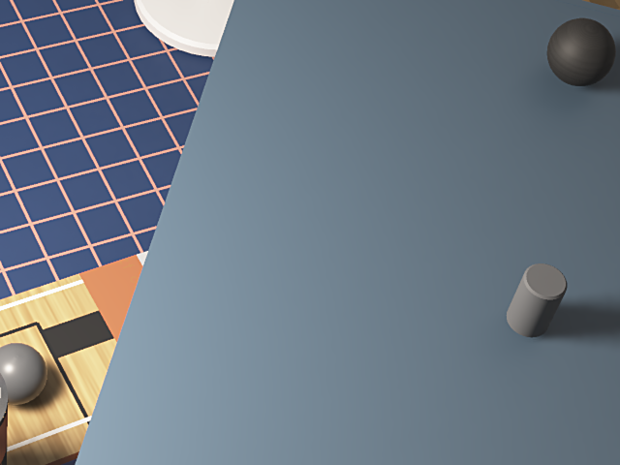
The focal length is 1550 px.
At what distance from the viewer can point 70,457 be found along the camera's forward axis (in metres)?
0.991

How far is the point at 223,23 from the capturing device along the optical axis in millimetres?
1239

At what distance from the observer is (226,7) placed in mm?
1252

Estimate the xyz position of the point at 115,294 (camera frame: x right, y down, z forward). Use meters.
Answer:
(-0.135, 0.043, 1.076)

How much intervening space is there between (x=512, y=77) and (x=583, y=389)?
21.8cm

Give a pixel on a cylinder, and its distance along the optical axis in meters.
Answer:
(536, 299), 0.774 meters

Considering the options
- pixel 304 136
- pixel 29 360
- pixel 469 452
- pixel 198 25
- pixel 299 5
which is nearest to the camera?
pixel 469 452

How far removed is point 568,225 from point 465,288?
7.9 centimetres

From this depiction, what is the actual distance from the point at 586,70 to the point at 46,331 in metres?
0.404

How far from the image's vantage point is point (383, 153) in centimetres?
86.2

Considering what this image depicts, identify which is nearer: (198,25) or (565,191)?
(565,191)

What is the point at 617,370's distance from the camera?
0.795 meters

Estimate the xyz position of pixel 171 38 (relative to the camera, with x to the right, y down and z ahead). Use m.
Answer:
(-0.109, -0.153, 1.224)

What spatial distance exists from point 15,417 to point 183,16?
384 millimetres

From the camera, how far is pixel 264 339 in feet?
2.531

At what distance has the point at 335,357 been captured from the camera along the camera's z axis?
0.771 meters

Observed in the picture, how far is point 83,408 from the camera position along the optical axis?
1015 mm

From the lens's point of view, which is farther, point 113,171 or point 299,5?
point 113,171
